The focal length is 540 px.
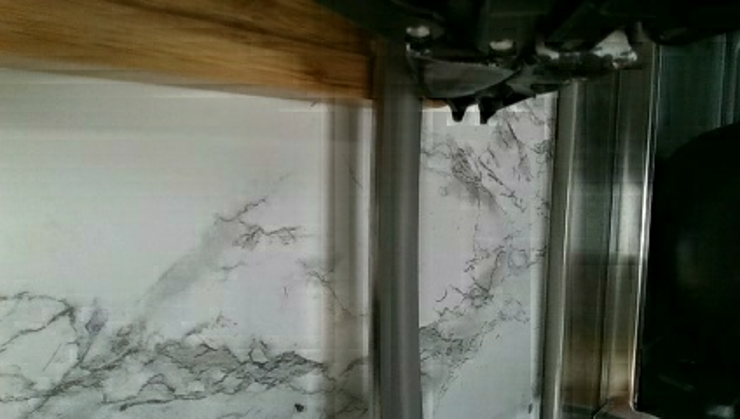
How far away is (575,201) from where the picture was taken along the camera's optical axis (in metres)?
0.323

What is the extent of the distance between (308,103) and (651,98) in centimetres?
20.7

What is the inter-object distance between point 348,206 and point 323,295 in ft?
0.114

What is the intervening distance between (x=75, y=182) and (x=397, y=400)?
0.115m

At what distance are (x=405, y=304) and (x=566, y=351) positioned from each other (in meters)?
0.188

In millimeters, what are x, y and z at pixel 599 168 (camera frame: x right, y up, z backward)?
(128, 21, -312)

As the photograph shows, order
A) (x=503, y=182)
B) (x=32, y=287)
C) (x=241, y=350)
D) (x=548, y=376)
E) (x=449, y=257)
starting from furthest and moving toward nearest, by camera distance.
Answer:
(x=548, y=376), (x=503, y=182), (x=449, y=257), (x=241, y=350), (x=32, y=287)

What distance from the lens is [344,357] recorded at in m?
0.210

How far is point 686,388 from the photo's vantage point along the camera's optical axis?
328mm

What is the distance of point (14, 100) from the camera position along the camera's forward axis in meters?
0.127

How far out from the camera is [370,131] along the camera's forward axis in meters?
0.213

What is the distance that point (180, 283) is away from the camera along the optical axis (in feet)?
0.523

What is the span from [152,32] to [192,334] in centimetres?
8.7

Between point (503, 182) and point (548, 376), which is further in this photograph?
point (548, 376)

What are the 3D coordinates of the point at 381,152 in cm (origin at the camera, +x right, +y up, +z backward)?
(0.1, 1.7, -17.4)

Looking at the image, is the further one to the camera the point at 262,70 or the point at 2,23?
the point at 262,70

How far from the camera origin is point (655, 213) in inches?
12.37

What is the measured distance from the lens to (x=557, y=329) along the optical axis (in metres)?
0.328

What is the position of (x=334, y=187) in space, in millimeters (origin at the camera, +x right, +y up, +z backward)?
(-16, 6, -201)

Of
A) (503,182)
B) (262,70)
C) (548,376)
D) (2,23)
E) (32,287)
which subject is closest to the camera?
(2,23)

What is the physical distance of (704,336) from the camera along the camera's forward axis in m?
0.302

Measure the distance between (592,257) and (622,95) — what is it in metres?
0.094

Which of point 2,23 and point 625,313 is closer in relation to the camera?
point 2,23
